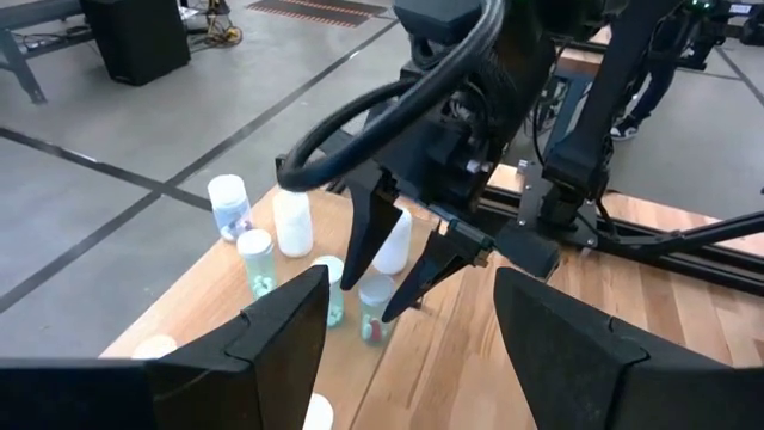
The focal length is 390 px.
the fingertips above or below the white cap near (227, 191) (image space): Below
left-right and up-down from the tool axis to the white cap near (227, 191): Left: 16.0 cm; down: 4.6 cm
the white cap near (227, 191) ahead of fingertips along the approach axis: 25.5 cm
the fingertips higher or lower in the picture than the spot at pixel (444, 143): Lower
